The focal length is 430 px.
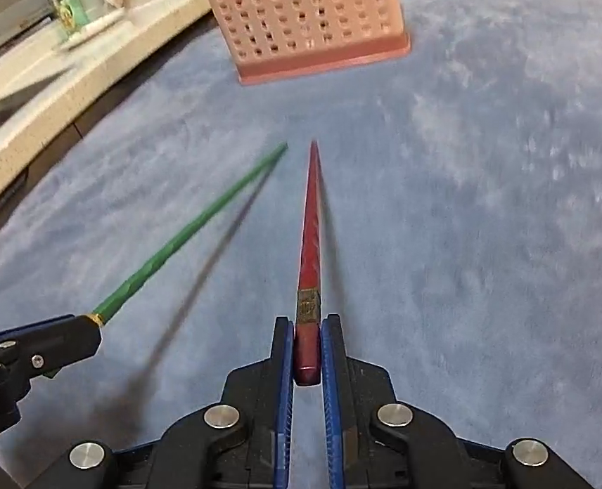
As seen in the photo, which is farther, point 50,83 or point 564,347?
point 50,83

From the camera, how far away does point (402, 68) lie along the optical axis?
1.208 ft

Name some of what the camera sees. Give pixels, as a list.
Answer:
- red chopstick (310, 230)

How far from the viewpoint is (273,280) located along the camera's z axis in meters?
0.239

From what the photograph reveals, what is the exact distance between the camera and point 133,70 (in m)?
0.610

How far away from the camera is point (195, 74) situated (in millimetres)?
511

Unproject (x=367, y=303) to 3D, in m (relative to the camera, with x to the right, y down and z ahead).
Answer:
(0.032, 0.029, 0.211)

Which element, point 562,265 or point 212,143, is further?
point 212,143

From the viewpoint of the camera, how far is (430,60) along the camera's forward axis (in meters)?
0.365

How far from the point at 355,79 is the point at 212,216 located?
0.636 ft

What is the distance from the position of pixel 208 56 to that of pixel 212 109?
0.193m

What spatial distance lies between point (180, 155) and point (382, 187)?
7.62 inches

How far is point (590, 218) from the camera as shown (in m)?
0.197

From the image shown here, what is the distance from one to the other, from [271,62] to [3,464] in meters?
0.419

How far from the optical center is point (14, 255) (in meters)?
0.347

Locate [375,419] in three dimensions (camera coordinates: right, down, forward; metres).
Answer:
(0.014, 0.033, 0.076)

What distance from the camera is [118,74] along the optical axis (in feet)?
1.902

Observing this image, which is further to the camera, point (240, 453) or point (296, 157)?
point (296, 157)
